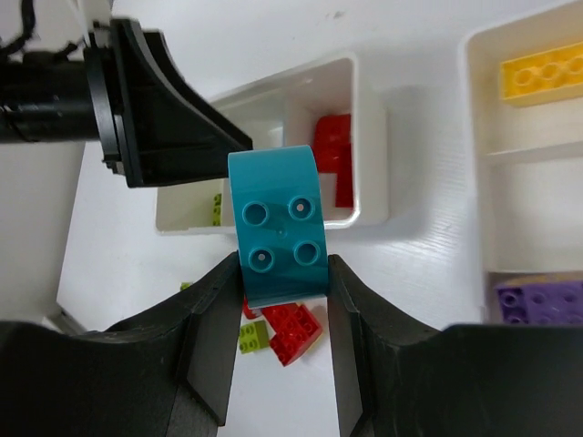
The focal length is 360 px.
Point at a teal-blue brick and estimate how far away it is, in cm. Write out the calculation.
Position in the image: (274, 181)
Edge pixels: (270, 150), (289, 301)
Apparent size = sqrt((289 - 270)^2 + (301 - 150)^2) = 152 px
Actual size ≈ 5.7 cm
Distance from the camera = focal length * actual size / apparent size = 360 * 5.7 / 152 = 13.5 cm
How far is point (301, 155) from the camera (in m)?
0.13
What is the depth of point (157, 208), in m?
0.42
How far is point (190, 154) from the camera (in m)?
0.24
